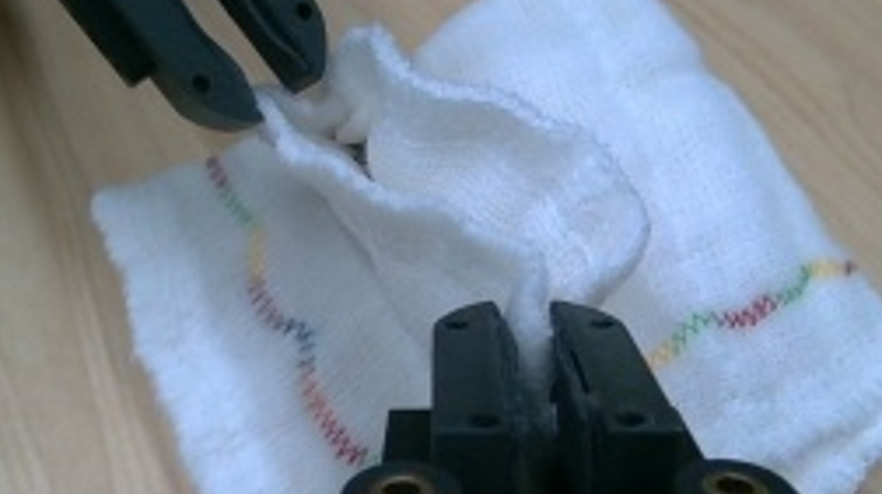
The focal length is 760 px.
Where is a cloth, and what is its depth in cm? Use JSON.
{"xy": [551, 138], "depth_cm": 12.5}
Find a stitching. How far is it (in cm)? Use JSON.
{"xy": [285, 324], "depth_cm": 16.2}
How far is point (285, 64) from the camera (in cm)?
13.9
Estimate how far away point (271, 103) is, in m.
0.136
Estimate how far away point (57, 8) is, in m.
0.227
